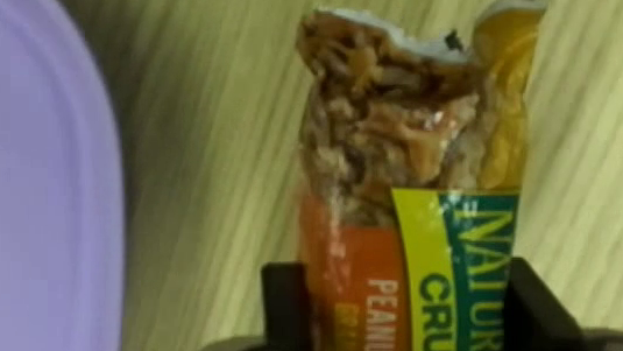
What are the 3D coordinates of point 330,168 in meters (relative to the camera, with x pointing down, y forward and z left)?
(-0.001, 0.149, -0.003)

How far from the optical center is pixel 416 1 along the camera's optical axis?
21.0 centimetres

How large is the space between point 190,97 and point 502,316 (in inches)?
3.93

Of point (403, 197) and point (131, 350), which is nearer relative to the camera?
point (403, 197)

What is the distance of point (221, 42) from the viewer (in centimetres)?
21.1

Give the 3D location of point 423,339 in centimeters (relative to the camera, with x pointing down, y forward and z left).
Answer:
(2.9, 14.9, -1.9)

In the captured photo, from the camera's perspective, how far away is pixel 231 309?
225 millimetres

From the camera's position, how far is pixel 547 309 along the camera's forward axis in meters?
0.146

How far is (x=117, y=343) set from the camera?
193 millimetres

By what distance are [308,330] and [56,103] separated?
104mm

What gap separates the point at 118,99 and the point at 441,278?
10.3cm

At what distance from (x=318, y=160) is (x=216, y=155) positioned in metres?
0.070

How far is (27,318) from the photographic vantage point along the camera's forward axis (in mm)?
223

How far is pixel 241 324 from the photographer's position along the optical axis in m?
0.226

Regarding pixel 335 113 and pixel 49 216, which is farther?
pixel 49 216

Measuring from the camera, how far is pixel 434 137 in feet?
0.483

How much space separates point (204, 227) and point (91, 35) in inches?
2.22

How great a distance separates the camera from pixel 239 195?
21.9cm

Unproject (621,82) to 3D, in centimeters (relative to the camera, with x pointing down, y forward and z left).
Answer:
(-2.2, 21.4, -7.4)

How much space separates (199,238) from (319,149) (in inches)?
3.12

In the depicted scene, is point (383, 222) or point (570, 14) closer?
point (383, 222)
